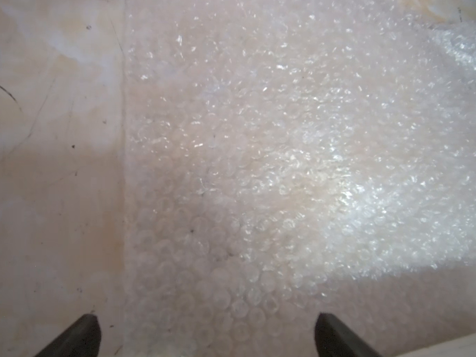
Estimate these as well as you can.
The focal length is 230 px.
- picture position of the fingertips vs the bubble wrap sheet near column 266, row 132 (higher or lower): lower
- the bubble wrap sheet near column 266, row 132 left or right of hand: right
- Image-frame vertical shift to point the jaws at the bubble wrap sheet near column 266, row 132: up
